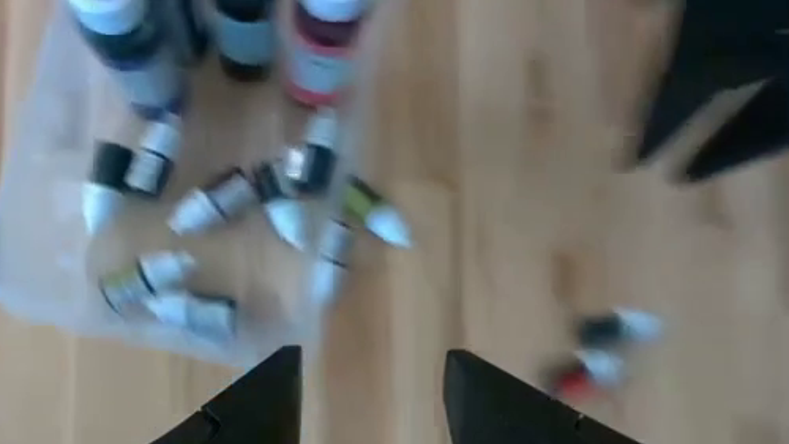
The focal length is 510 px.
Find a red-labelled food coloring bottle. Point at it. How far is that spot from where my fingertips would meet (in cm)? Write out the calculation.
Where the fingertips would meet: at (383, 375), depth: about 11.0 cm
Red-labelled food coloring bottle: at (317, 29), depth: about 23.7 cm
Ahead = object depth - fingertip depth = 23.7 - 11.0 = 12.7 cm
Right of the fingertips: about -1.9 cm
Down from the fingertips: about -13.8 cm
Total distance = sqrt(ahead^2 + right^2 + down^2) = sqrt(12.7^2 + (-1.9)^2 + (-13.8)^2) = 18.9 cm
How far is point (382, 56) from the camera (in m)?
0.327
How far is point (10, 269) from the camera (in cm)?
28.8
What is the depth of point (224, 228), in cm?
30.5
